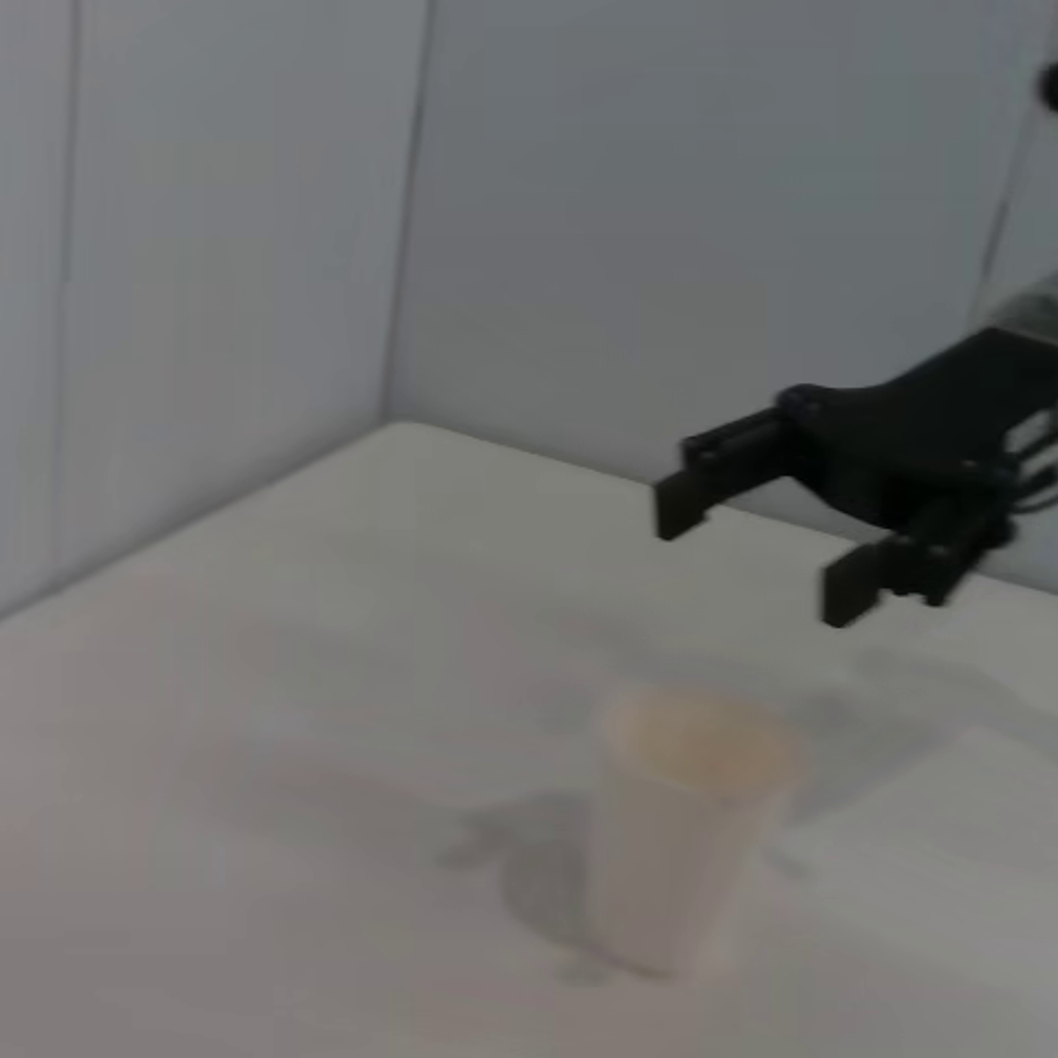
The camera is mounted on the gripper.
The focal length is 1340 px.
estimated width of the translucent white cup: 56mm
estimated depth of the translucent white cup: 446mm
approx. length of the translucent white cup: 96mm
